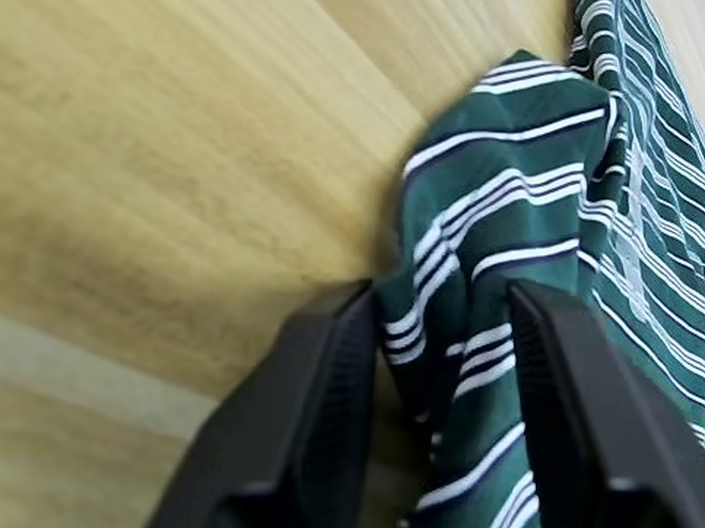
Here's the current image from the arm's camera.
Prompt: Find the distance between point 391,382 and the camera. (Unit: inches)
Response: 4.0

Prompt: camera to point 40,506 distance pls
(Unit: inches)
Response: 2.7

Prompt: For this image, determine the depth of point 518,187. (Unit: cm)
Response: 11.8

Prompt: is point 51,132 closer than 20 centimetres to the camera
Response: Yes.

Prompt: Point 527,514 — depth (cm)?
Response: 9.5

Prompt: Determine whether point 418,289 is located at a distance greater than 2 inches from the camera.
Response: Yes.

